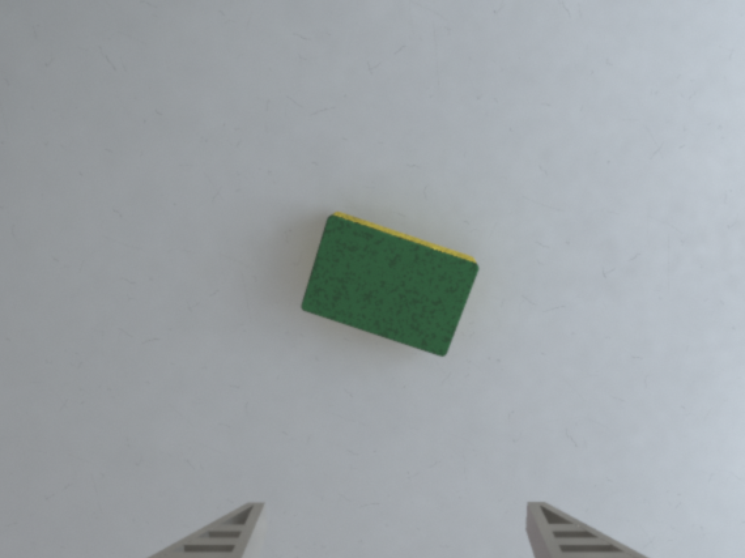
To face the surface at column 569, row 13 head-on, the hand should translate 0.112 m right and 0.171 m up.
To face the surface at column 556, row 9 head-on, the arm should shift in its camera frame up.
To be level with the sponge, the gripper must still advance 0.268 m.
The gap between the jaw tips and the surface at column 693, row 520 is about 0.425 m.
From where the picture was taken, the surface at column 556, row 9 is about 0.378 m away.
